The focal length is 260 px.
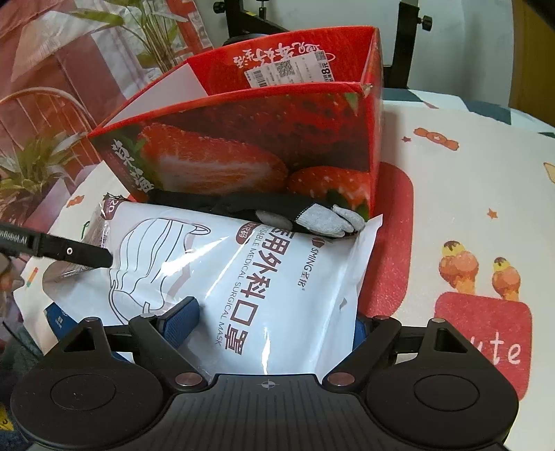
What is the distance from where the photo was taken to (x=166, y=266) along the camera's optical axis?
6.12 inches

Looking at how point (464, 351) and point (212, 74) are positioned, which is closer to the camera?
point (464, 351)

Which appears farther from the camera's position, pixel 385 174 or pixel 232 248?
pixel 385 174

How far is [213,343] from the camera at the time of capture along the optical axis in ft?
0.425

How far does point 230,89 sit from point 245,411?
437 millimetres

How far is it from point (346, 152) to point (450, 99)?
36.4cm

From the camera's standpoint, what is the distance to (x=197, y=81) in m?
0.372

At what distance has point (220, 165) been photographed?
0.200m

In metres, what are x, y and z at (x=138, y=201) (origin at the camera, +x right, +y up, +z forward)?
(-0.178, 0.057, 0.327)

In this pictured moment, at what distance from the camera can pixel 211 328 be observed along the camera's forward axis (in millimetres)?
132

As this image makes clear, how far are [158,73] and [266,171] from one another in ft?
2.154

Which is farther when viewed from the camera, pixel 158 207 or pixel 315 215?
pixel 158 207

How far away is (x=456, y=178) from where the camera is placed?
8.20 inches

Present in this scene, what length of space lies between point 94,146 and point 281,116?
0.805ft

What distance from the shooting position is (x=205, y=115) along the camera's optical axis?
16.1cm

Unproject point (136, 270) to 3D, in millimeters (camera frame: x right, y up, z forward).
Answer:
(-90, -19, 163)

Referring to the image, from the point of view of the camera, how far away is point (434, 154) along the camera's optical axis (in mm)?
235

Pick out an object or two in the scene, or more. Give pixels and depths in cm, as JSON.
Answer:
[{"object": "bench", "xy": [468, 194], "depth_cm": 19.3}, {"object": "red strawberry box", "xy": [264, 139], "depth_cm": 16.2}]
